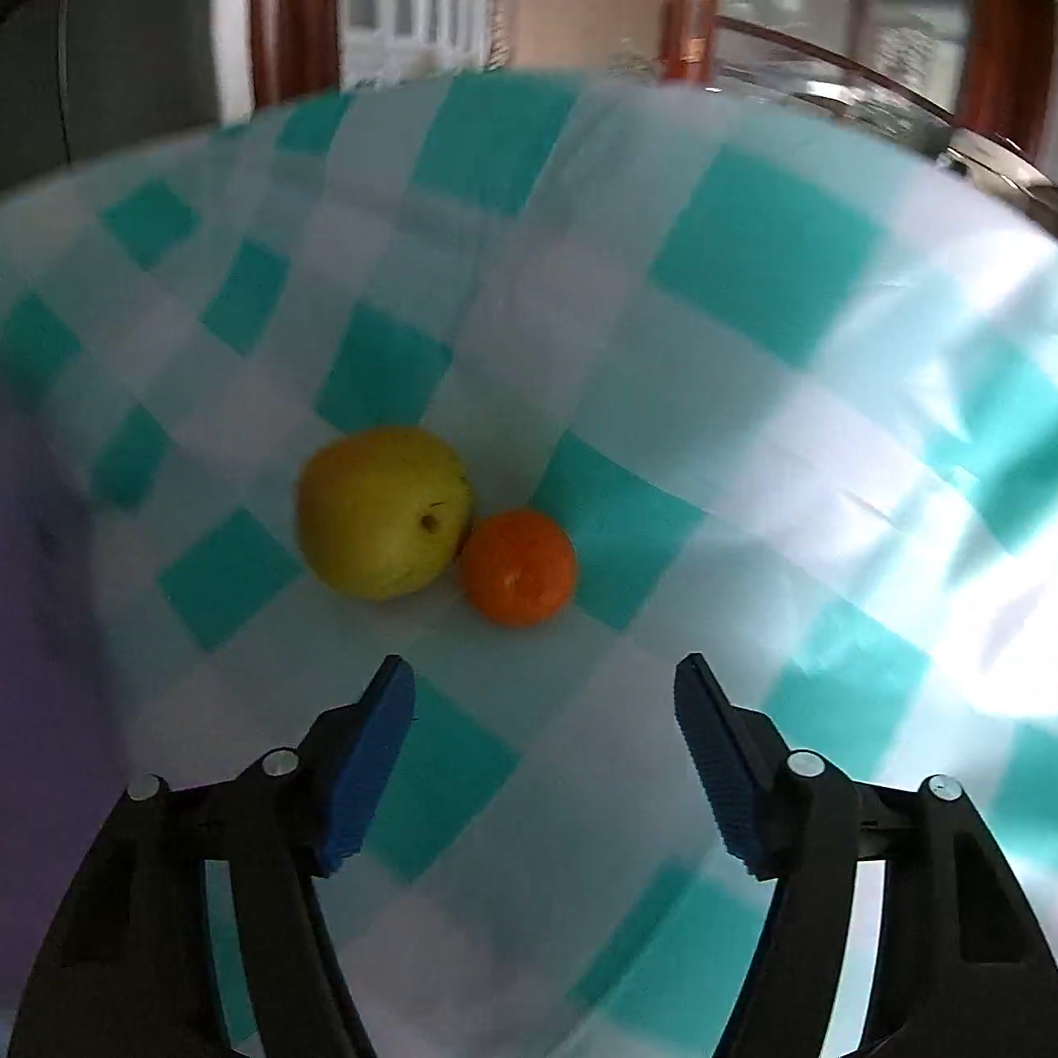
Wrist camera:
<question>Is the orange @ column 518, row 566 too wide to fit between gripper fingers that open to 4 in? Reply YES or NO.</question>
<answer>NO</answer>
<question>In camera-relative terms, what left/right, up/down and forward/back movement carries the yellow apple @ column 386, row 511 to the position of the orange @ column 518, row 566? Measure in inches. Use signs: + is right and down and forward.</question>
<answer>(1.6, 0.7, 0.5)</answer>
